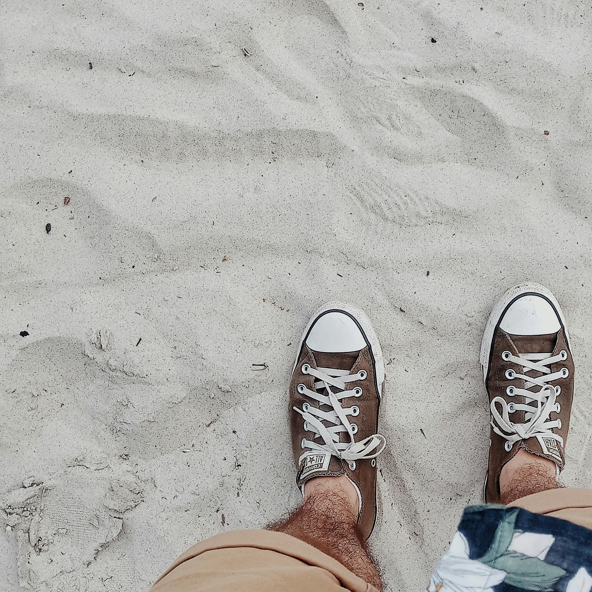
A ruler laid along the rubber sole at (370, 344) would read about 26.4 centimeters.
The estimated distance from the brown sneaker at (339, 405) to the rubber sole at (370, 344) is 7.7 centimeters.
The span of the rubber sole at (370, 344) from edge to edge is 10.3 centimeters.
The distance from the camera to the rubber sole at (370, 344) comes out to 109.6 centimeters.
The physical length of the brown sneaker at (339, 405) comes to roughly 26.4 centimeters.
